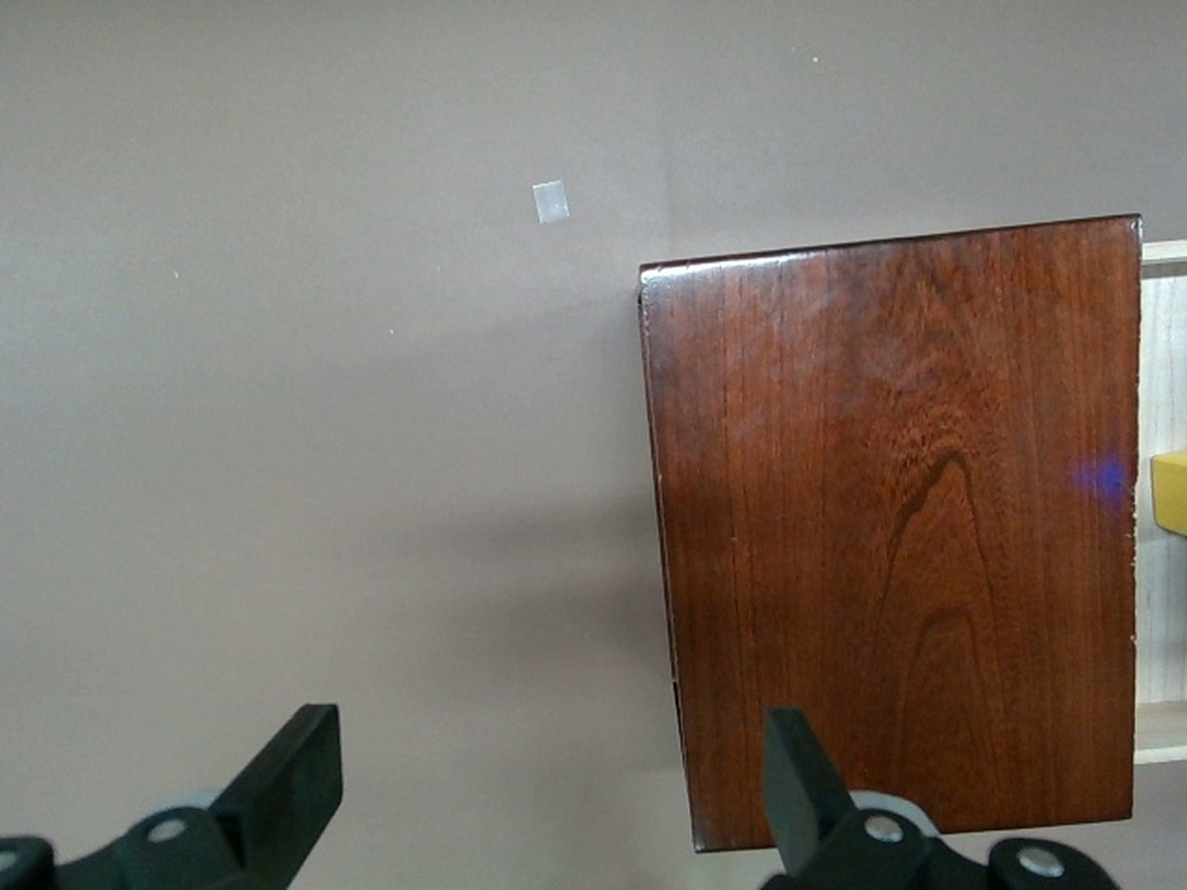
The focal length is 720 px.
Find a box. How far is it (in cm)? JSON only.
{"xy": [891, 538], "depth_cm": 39.1}
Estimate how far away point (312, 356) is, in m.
0.594
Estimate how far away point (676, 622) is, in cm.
40.2
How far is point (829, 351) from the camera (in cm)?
37.6
